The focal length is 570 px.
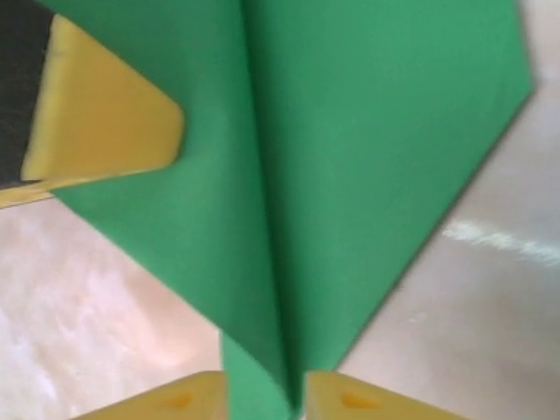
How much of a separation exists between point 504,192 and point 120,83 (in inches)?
3.35

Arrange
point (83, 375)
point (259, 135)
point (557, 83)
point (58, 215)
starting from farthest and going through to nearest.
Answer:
1. point (58, 215)
2. point (83, 375)
3. point (259, 135)
4. point (557, 83)

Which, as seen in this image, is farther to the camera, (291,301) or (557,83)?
(291,301)

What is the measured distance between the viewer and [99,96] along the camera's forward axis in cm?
11.2

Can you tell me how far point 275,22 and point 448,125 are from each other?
6.2 centimetres

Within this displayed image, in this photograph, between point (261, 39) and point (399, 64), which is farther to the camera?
point (261, 39)

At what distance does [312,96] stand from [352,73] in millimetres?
13

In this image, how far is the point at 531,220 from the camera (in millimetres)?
122

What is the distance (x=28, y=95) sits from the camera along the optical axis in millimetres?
105

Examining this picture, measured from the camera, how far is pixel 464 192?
0.429 ft

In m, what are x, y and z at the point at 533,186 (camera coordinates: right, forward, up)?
(0.054, 0.122, 0.005)

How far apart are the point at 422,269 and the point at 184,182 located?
59 millimetres

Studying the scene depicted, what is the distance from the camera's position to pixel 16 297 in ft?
0.762

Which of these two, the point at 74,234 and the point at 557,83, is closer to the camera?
the point at 557,83

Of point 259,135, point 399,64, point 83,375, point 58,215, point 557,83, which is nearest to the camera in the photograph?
point 557,83

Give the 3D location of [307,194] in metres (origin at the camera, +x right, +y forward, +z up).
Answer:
(0.007, 0.153, 0.004)

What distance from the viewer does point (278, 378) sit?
143 mm

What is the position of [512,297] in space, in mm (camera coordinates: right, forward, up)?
(49, 122, -18)

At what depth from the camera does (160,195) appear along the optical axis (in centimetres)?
12.9

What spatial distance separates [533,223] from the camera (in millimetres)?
121

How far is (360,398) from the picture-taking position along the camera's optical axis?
0.266 ft

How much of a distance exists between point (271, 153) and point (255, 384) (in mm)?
63
